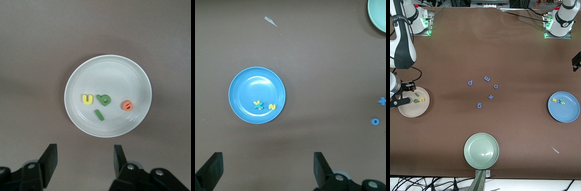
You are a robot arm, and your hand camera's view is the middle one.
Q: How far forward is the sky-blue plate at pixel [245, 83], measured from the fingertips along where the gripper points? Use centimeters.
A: 39.1 cm
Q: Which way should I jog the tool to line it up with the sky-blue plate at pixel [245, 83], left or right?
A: Left
